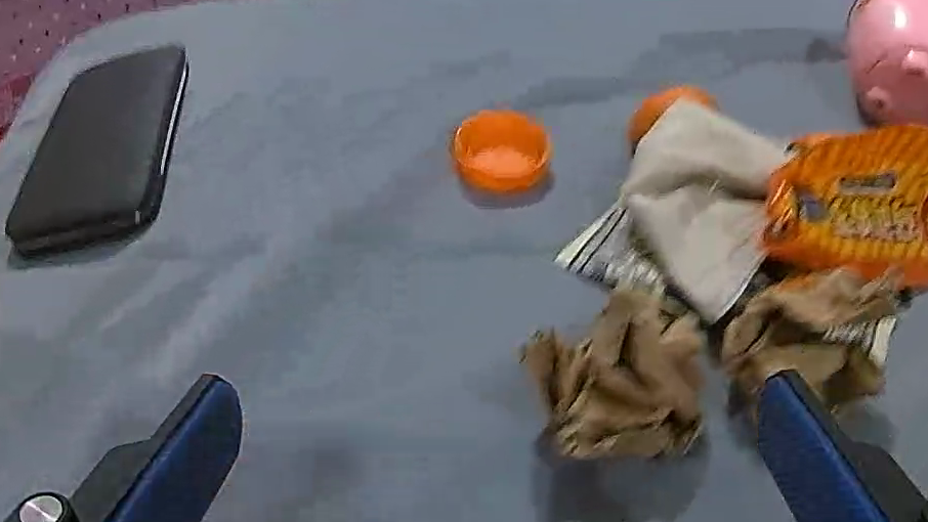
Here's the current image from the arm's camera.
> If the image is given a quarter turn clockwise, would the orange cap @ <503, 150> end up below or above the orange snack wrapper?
Above
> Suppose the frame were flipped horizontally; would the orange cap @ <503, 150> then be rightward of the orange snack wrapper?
Yes
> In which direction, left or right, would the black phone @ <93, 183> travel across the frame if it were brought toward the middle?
Right
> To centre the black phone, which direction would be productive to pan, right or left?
Left
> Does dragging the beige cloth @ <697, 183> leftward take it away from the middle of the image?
No
